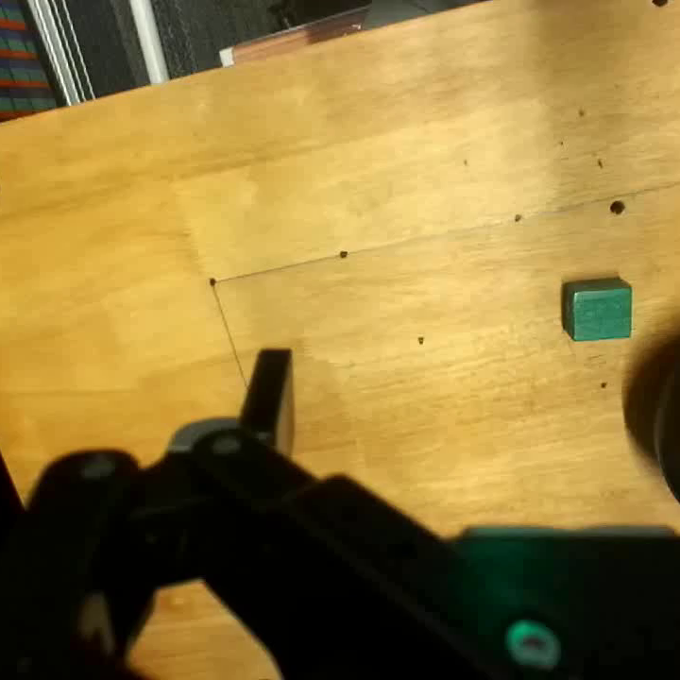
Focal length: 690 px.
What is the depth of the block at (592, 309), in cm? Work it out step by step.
Physical span ≈ 4.6 cm
Endpoints: (562, 312), (631, 307)
Span in pixels = sqrt((631 - 562)^2 + (312 - 307)^2) = 69 px
Depth = focal length * physical span / span in pixels = 690 * 4.6 / 69 = 46.0 cm
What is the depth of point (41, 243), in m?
0.524
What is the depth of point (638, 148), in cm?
46.9
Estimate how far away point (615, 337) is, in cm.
48.7
